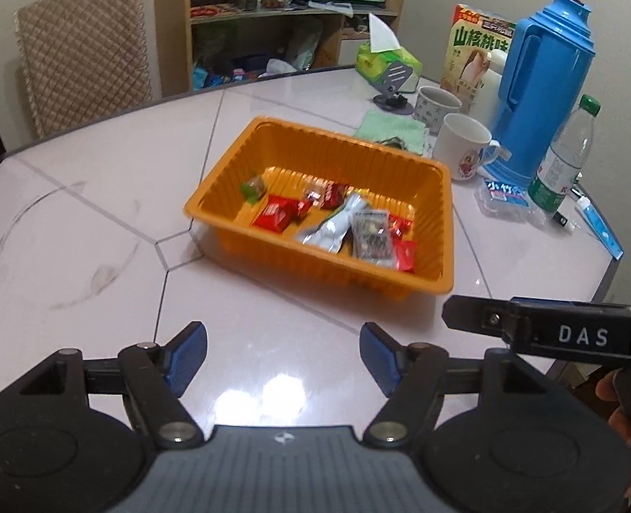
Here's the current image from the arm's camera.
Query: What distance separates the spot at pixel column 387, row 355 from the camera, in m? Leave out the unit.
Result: 0.110
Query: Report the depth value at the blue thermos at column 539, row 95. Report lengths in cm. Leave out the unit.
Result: 44.5
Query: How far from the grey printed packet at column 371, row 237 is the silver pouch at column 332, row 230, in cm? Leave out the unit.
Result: 4.9
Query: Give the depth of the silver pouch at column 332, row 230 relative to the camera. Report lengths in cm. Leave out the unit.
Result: 40.2
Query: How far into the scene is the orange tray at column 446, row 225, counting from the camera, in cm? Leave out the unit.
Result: 37.5
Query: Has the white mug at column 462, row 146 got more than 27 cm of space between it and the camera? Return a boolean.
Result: True
